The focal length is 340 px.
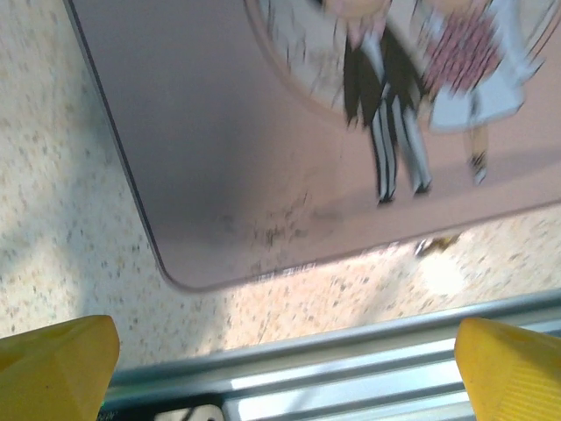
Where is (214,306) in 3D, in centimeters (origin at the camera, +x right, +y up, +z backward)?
(-4.6, -6.7, -23.7)

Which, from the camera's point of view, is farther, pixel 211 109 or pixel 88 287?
pixel 88 287

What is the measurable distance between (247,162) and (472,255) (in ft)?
0.608

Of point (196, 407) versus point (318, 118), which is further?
point (196, 407)

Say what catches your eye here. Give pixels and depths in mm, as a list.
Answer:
- metal rail [351, 369]: 253 mm

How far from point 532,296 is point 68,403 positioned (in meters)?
0.284

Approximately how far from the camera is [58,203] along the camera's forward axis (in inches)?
8.52

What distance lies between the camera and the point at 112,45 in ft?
0.384

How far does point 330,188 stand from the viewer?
0.437 feet

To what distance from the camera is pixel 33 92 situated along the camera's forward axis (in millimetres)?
200

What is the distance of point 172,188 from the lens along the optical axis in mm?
130

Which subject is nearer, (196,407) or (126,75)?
(126,75)

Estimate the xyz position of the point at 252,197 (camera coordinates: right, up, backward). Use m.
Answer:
(-0.011, 0.005, -0.133)

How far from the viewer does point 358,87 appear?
0.124 metres

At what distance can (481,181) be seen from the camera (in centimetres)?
13.4

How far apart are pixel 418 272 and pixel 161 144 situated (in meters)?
0.190

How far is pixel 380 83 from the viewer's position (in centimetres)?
12.4
